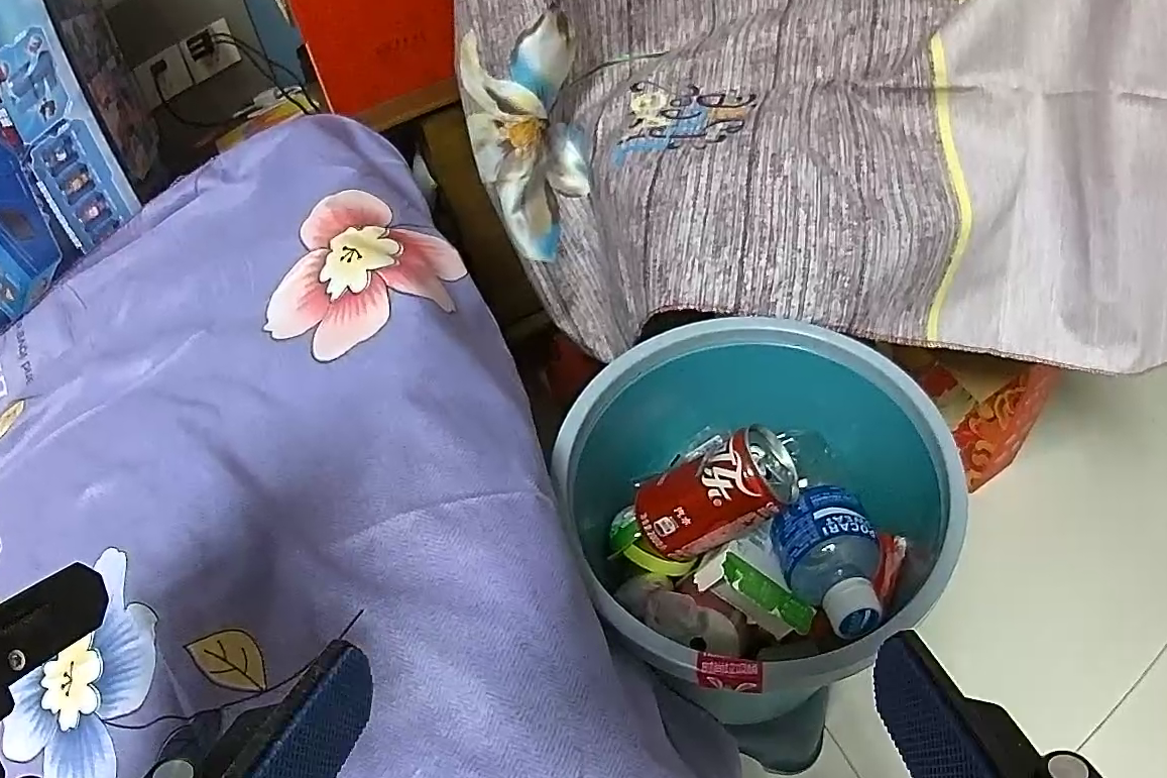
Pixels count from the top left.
Suppose the planner flips the frame vertically. Which side, right or left, holds the purple flowered cloth at pixel (269, 414)?
left

If this image were displayed mirrored, would the part of the grey-lilac cloth at pixel (881, 81) show up on the right or left half?
left

